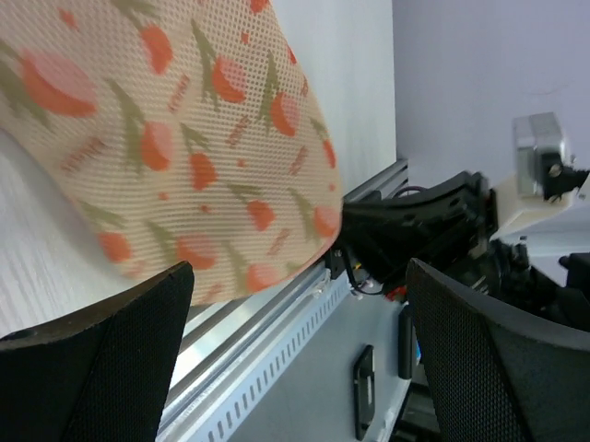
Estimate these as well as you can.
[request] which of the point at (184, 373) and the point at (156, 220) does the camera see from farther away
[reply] From the camera's viewpoint, the farther of the point at (184, 373) and the point at (156, 220) is the point at (184, 373).
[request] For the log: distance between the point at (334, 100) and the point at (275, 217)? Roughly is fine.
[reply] Going straight from the point at (334, 100) to the point at (275, 217) covers 0.25 m.
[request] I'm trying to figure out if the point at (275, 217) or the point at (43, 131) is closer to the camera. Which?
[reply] Looking at the point at (275, 217) and the point at (43, 131), the camera sits closer to the point at (43, 131).
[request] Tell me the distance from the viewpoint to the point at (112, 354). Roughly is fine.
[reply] Along the camera's viewing axis, the point at (112, 354) is 0.09 m out.
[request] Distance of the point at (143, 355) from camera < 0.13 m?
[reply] Yes
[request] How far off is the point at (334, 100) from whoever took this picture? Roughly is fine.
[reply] The range from the camera to the point at (334, 100) is 0.45 m.
